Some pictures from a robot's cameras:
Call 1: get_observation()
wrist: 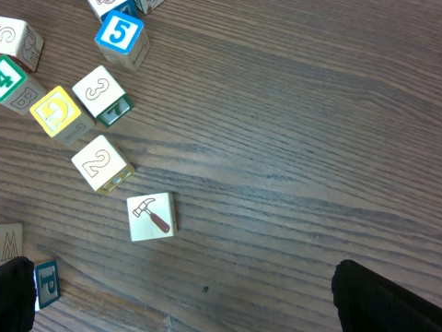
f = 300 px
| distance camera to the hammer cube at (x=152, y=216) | 20.7 cm. |
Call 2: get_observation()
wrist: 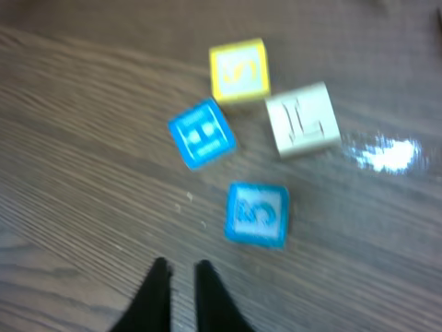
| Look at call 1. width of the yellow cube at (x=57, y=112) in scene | 4.0 cm. |
